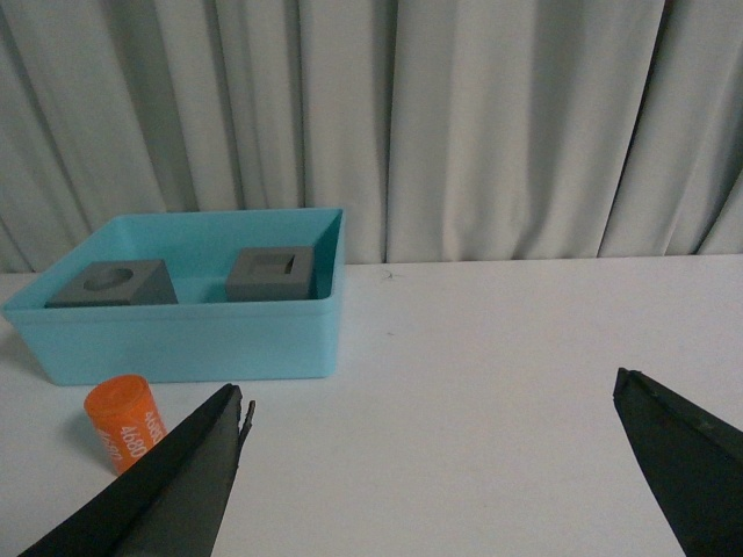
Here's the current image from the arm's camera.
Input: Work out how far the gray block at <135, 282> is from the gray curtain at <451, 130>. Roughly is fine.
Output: 0.41 metres
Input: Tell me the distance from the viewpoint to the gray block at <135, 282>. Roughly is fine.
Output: 0.50 metres
